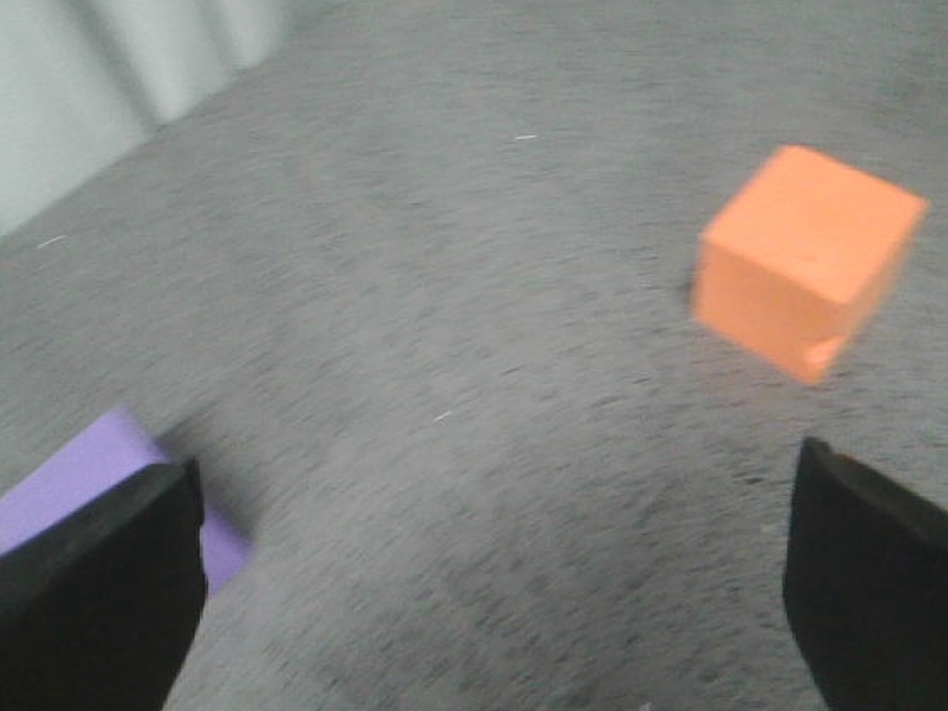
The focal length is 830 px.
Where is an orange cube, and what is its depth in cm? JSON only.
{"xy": [810, 259], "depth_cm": 31.6}
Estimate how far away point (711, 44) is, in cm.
48.8
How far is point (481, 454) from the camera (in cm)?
36.5
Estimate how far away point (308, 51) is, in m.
0.552
